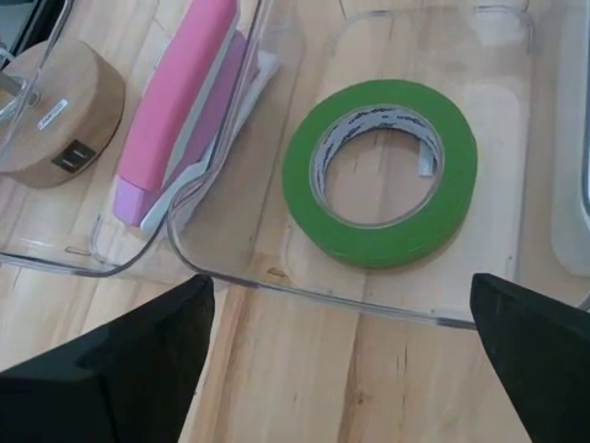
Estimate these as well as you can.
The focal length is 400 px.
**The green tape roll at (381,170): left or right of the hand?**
Right

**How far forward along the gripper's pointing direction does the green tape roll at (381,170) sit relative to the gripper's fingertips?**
Approximately 163 mm

